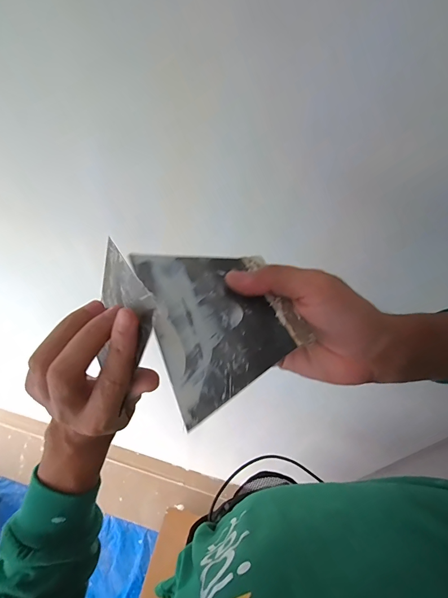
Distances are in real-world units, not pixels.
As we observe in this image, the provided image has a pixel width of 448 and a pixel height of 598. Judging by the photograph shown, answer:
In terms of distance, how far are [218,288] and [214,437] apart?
1.170 meters

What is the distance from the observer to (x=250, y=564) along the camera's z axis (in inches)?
10.53

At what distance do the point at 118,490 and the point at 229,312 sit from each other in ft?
5.482

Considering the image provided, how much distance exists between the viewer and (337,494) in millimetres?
345

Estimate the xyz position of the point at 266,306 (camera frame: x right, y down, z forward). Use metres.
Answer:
(0.030, 0.006, 0.242)

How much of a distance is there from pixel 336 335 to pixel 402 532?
154mm

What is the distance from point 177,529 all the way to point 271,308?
164.6cm

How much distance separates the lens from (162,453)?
1.670 m

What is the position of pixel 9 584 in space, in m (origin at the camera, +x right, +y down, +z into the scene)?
(-0.186, 0.248, 0.278)

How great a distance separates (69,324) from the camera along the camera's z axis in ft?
0.709

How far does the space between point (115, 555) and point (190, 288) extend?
1.732m

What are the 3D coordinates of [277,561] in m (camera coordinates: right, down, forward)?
(0.043, 0.207, 0.256)

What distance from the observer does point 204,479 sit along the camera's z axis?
5.466 ft

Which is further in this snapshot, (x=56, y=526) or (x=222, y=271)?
(x=56, y=526)

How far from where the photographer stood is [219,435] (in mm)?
1266

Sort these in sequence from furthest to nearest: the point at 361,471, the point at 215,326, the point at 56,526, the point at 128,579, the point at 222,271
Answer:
the point at 128,579 > the point at 361,471 > the point at 56,526 > the point at 222,271 > the point at 215,326

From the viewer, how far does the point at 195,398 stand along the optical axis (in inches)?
7.50

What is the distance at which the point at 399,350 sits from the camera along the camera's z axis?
0.244 meters

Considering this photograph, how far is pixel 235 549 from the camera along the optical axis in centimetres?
31.3

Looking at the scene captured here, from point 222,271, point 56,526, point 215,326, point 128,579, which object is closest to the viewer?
point 215,326

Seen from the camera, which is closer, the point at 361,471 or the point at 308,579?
the point at 308,579

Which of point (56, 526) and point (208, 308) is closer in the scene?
point (208, 308)

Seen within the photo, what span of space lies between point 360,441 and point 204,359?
90.9cm
